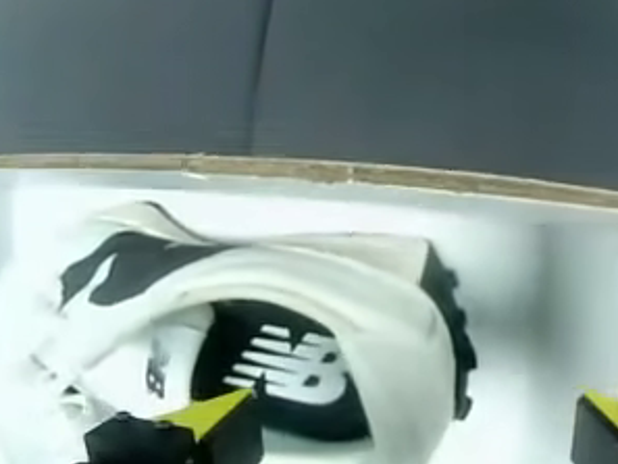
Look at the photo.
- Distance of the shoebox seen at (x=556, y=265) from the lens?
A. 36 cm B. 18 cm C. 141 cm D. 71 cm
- B. 18 cm
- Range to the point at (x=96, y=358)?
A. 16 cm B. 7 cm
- A. 16 cm
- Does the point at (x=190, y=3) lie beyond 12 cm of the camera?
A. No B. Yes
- B. Yes
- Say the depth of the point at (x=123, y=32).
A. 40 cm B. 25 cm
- B. 25 cm
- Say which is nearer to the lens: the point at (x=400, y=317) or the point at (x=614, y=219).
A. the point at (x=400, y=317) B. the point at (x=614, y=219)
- B. the point at (x=614, y=219)
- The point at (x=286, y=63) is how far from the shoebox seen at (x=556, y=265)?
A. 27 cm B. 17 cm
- B. 17 cm
